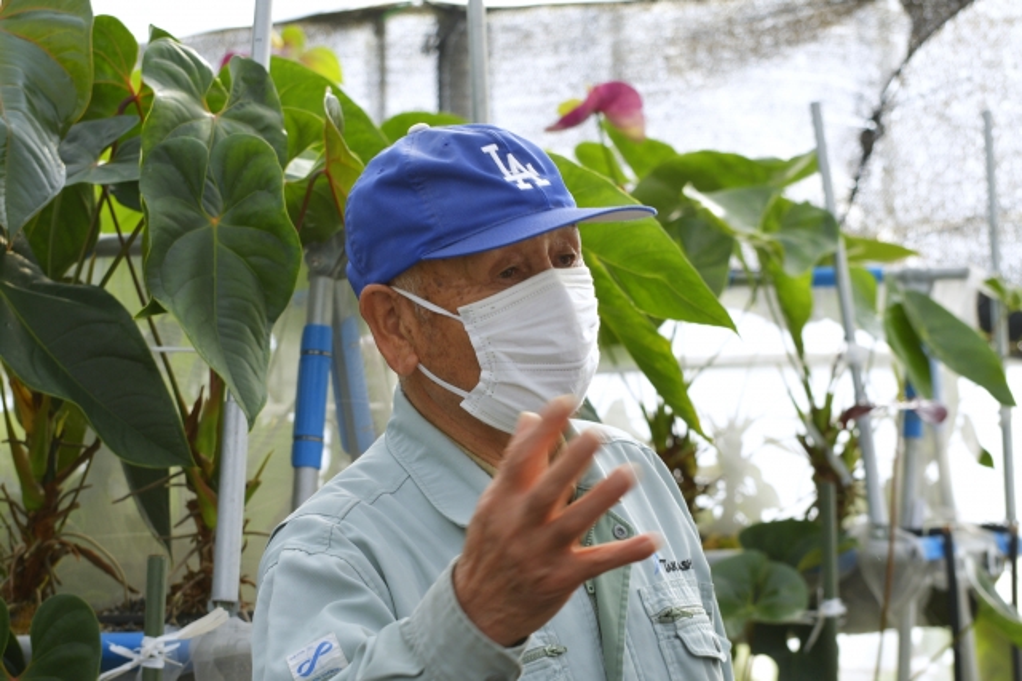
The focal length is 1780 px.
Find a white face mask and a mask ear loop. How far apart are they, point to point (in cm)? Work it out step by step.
White face mask: pixel (527, 344), depth ~ 145.3 cm
Mask ear loop: pixel (420, 365), depth ~ 148.7 cm
Gap in the image plane ~ 9.1 cm
Depth gap = 148.7 - 145.3 = 3.4 cm
Total distance = sqrt(gap in the image plane**2 + depth gap**2) = sqrt(9.1**2 + 3.4**2) = 9.7 cm
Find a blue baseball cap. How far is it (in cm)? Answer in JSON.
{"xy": [457, 199], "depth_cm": 142.9}
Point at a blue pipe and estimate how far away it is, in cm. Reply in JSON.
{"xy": [312, 397], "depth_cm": 191.6}
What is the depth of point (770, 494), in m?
2.69
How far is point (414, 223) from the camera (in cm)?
143.6
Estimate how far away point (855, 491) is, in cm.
270.9
